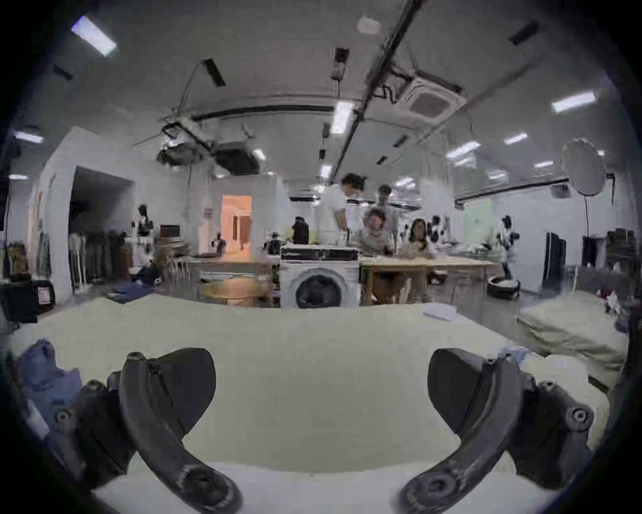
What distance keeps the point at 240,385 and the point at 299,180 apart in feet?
28.527

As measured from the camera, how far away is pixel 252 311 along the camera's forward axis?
0.834 meters

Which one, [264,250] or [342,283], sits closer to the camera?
[342,283]

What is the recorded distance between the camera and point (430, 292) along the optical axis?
320.6cm

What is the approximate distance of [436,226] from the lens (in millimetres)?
3732

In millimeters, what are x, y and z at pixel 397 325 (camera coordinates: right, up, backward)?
(307, -275, -694)

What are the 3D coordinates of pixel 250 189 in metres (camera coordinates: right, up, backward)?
(-2.368, 2.284, -5.861)

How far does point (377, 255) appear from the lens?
6.851 feet

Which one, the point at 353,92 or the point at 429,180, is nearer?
the point at 353,92

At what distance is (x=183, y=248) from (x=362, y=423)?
583.0 centimetres

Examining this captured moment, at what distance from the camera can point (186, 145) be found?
374.2cm

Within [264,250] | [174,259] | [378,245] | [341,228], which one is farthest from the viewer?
[174,259]

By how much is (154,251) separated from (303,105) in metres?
4.531

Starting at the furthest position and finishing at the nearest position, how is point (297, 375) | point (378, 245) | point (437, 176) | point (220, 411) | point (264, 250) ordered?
point (437, 176) > point (264, 250) > point (378, 245) > point (297, 375) > point (220, 411)

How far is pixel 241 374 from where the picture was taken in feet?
1.267

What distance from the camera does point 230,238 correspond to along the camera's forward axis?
19.747 ft

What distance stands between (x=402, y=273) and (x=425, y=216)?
16.236 feet

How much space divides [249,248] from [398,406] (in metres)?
6.355

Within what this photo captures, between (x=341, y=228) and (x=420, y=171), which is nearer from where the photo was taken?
(x=341, y=228)

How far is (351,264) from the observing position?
138.0 centimetres

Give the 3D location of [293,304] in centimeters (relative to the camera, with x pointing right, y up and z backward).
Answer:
(-20.7, -35.0, -138.7)

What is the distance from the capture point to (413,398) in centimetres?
30.8

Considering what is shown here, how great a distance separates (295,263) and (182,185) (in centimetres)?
595.4
